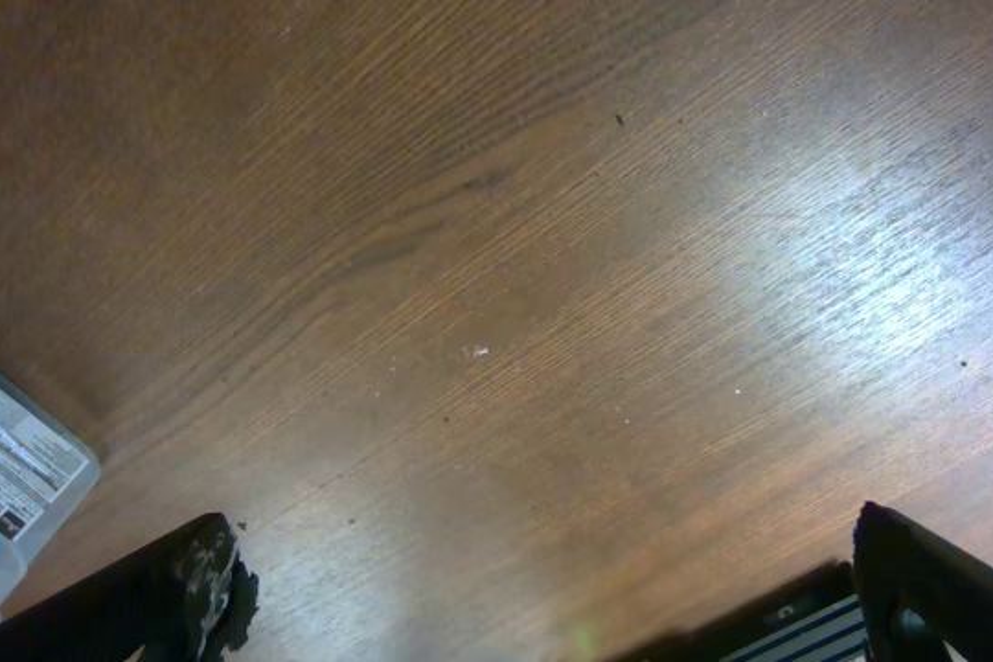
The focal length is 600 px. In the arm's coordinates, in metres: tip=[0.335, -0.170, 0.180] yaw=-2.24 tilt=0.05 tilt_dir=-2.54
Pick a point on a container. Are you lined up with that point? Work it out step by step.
Container: at (19, 467)
Where the gripper would land: (505, 226)
Gap right in the picture ≈ -0.221 m
Gap up in the picture ≈ -0.100 m
Picture right, in the arm's axes = (cos(yaw), sin(yaw)) = (cos(-2.24), sin(-2.24)) = (-0.620, -0.784)
Picture up, in the arm's axes = (-sin(yaw), cos(yaw)) = (0.784, -0.620)
Move = gap right × picture right + gap up × picture up = -0.221 × (-0.620, -0.784) + (-0.100) × (0.784, -0.620) = (0.059, 0.235) m
New position = tip + move = (0.335, -0.170) + (0.059, 0.235) = (0.394, 0.065) m
Length of the move = √(0.059² + 0.235²) = 0.242 m
Lined up (within 0.02 m)? 0.242 ≥ 0.02, so no
